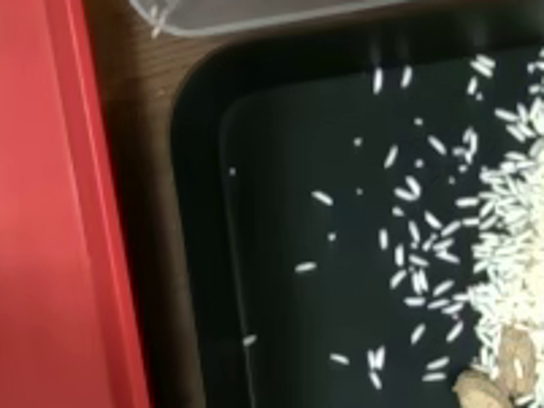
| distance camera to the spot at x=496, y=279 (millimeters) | 279 |
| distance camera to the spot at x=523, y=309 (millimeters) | 277 |
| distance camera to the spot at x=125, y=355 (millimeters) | 275 |
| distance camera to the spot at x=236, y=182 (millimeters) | 282 |
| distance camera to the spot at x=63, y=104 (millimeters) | 285 |
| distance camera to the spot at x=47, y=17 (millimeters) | 284 |
